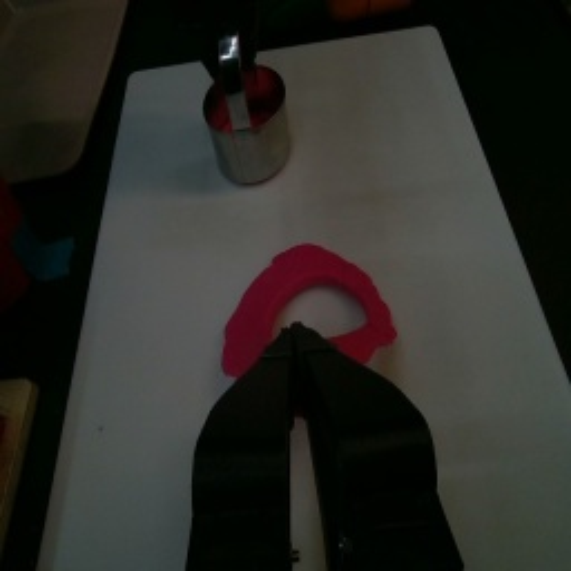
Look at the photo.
Question: What's the range from the camera to the cutter at pixel column 253, row 148?
Answer: I'd say 220 mm.

Question: depth of the point at column 134, row 527
Answer: It's 165 mm away.

Question: 320 mm: is the point at column 143, row 502 farther than that from the camera? Answer yes or no.
Answer: no

Question: The point at column 253, row 148 and the point at column 509, row 391: which one is nearer to the camera?
Answer: The point at column 509, row 391, it seems.

Question: dist the point at column 150, row 378 to the point at column 253, row 148?
Answer: 120 mm

Question: how far the cutter at pixel column 253, row 148 from the point at column 123, row 429
Answer: Estimated: 144 mm.

Question: Checking: how far is the point at column 509, row 391 from the point at column 192, row 404?
Answer: Looks like 161 mm.

